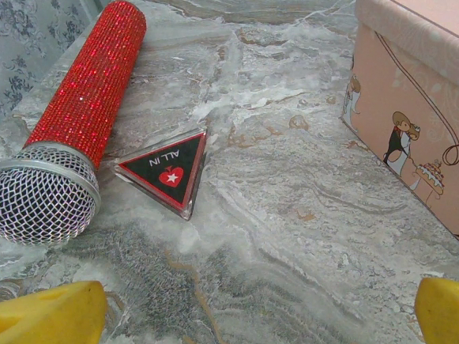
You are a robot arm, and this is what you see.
The straight-line distance between the gripper tips and the red glitter microphone @ (84, 93) is 17.8 centimetres.
Measured along the approach axis, the fingertips are short of the black-and-red triangular badge @ (167, 171) by 10.5 centimetres.
The side of the gripper that the black-and-red triangular badge @ (167, 171) is on is the left.
